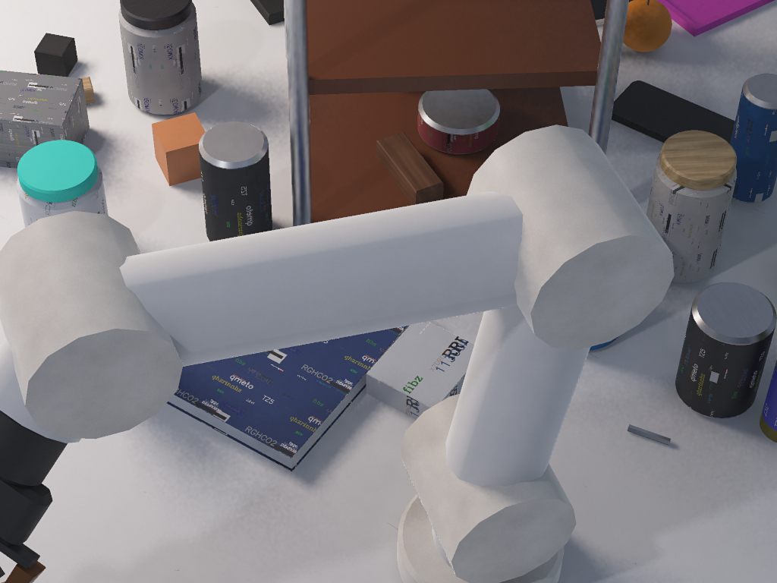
Q: Pick the farther one: the jar at [693, 200] or the block at [55, 55].
A: the block
Q: Is the can at [725, 349] more in the foreground than the surface at [10, 303]?
A: no
Q: What's the range from the camera to the surface at [642, 19]? Round it.
A: 1.8 m
Q: What's the straight distance from the block at [55, 55] over to the surface at [10, 303]? Round it.
A: 0.7 m
Q: I want to know how far the can at [725, 349] is from the surface at [694, 162]. Round it.
A: 0.2 m
Q: I need to know which of the surface at [696, 118] and the surface at [307, 99] is farther from the camera.
A: the surface at [696, 118]
Q: Estimate, in the real 3D scene, the distance from the jar at [693, 200] to the surface at [307, 99]. Round it.
A: 0.4 m
